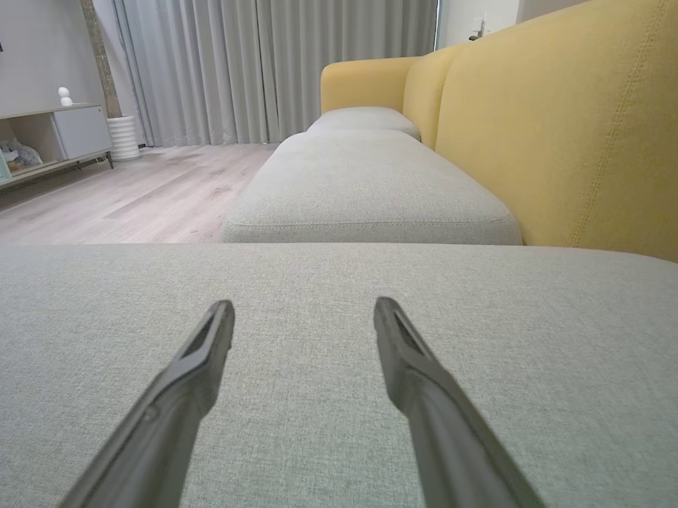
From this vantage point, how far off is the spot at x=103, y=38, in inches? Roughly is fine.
115 inches
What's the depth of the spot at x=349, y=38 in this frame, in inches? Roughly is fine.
130 inches
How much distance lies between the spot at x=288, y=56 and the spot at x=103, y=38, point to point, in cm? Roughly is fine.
163 centimeters
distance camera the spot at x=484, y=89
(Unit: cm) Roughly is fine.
99 centimeters
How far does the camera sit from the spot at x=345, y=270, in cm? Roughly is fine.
36 centimeters
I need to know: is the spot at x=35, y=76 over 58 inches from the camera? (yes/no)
yes
